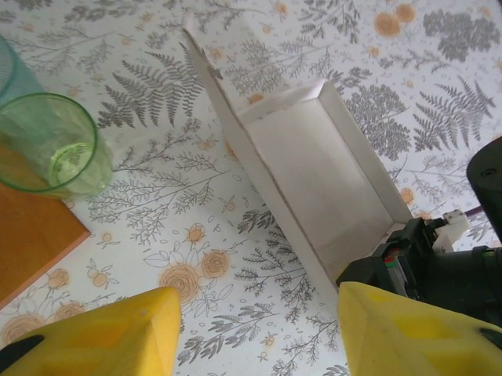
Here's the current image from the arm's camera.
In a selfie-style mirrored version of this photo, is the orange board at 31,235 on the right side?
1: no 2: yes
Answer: 2
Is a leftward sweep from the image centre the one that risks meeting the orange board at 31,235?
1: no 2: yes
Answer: 2
